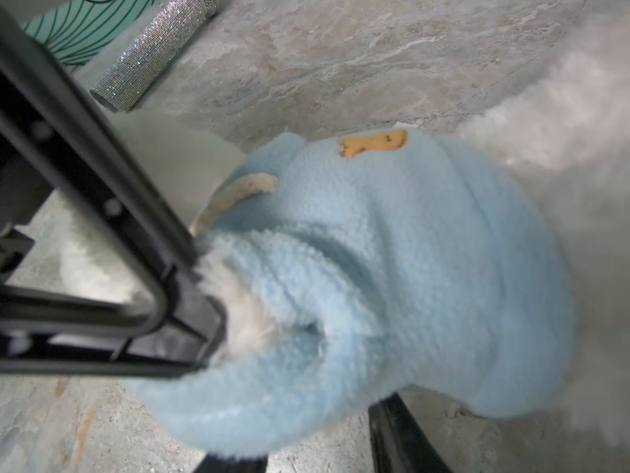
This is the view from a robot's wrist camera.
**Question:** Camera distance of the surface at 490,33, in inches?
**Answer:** About 9.3 inches.

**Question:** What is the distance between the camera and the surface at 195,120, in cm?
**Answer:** About 30.0 centimeters.

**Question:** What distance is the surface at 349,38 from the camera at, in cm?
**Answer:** About 28.7 centimeters.

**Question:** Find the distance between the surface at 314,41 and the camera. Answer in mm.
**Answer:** About 303 millimeters.

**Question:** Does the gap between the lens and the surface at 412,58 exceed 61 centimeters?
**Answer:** No.

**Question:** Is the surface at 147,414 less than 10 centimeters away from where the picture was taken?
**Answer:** No.

